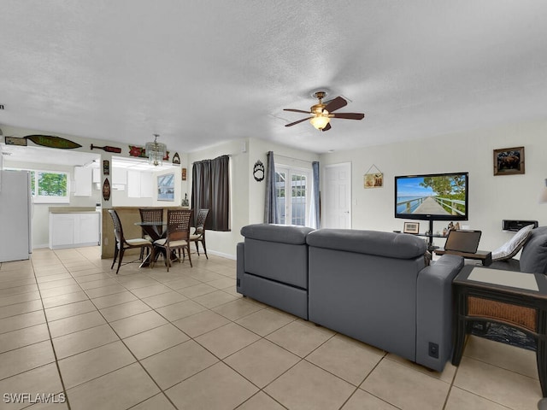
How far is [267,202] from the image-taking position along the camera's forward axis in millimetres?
5203

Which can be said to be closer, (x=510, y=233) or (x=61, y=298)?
(x=61, y=298)

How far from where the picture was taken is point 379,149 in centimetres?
564

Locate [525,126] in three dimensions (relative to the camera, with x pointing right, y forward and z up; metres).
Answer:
(3.85, 4.03, 1.20)

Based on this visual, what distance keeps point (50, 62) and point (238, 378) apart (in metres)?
3.01

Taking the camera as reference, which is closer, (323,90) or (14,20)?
(14,20)

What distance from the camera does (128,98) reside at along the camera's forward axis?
315 centimetres

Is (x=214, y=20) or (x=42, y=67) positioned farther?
(x=42, y=67)

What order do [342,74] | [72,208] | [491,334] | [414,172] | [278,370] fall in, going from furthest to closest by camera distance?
[72,208] → [414,172] → [342,74] → [491,334] → [278,370]

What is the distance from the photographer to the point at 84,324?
2.30 m

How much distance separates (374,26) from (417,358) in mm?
2260

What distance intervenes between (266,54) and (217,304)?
2.44m

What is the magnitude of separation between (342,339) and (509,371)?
102 centimetres

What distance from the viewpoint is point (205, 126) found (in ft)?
14.2

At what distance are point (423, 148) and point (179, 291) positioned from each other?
4892 millimetres

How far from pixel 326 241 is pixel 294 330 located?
0.81 meters

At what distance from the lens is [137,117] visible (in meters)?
3.84

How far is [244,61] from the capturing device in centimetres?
236

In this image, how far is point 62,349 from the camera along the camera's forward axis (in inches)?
74.7

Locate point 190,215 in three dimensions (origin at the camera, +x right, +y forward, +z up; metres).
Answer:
(-1.40, 4.43, -0.18)

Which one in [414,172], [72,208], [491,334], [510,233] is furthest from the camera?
[72,208]

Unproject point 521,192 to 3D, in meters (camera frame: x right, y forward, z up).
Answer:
(3.83, 4.06, 0.19)

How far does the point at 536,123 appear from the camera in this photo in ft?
12.9
